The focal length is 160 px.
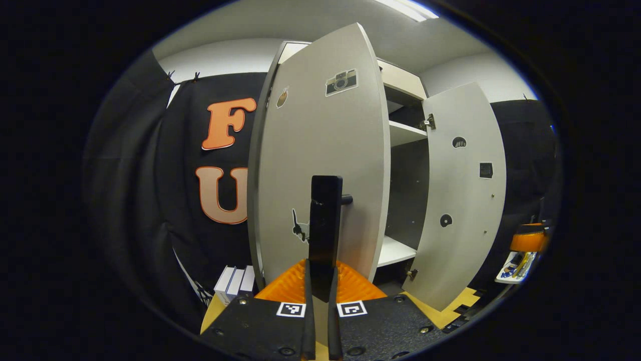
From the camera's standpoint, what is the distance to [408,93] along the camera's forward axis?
0.198m

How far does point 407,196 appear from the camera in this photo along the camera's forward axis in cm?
26.9

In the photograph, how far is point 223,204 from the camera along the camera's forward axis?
326mm

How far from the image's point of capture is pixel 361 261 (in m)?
0.102

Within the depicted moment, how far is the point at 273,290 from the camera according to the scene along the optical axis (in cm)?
7.6

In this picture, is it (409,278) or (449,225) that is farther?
(409,278)

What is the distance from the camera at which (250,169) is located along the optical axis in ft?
0.522

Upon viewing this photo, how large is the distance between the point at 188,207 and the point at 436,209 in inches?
20.62

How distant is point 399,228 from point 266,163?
277 millimetres

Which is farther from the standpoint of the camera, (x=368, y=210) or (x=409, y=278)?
(x=409, y=278)

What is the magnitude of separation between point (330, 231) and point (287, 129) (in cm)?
11.4

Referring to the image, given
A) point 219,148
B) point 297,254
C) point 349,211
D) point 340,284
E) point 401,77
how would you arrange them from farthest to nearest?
1. point 219,148
2. point 401,77
3. point 297,254
4. point 349,211
5. point 340,284

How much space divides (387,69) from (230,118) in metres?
0.364

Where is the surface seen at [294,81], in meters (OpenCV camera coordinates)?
(-0.029, -0.130, 0.147)

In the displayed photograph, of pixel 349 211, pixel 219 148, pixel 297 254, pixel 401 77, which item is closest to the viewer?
pixel 349 211

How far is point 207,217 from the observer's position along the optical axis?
31.7 centimetres

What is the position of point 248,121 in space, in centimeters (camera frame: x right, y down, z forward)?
(-17.4, -17.0, 33.8)

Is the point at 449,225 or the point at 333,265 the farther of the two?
the point at 449,225

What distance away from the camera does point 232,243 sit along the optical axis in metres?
0.338

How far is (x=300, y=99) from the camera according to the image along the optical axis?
0.463 feet

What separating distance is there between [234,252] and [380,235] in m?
0.398

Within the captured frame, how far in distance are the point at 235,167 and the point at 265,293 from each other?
0.328 m

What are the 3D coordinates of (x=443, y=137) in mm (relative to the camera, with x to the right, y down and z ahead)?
(186, -78, 178)
